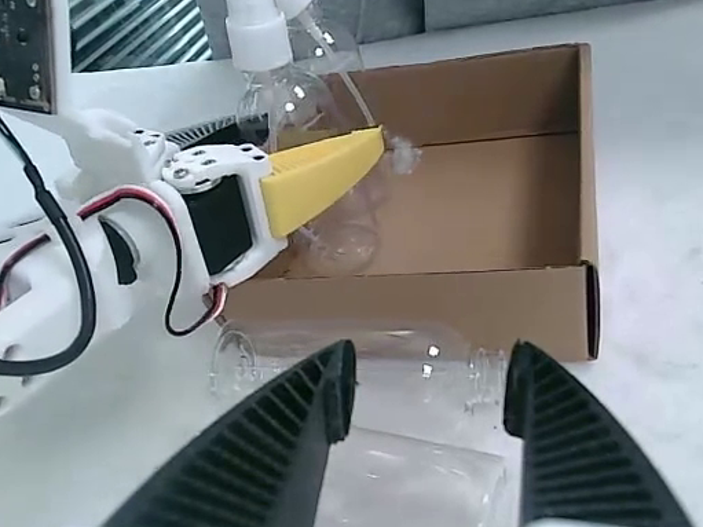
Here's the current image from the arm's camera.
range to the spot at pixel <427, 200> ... 37.9 cm
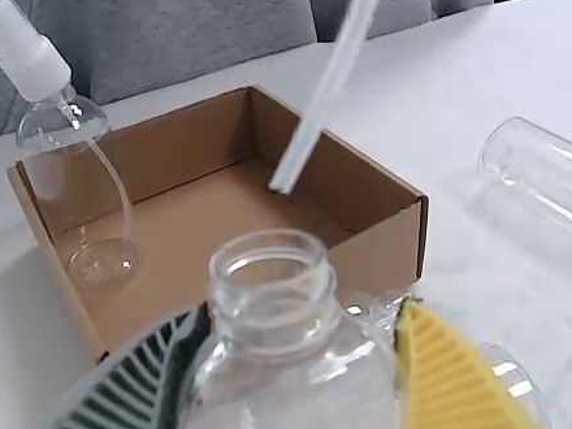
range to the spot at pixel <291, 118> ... 37.0 cm
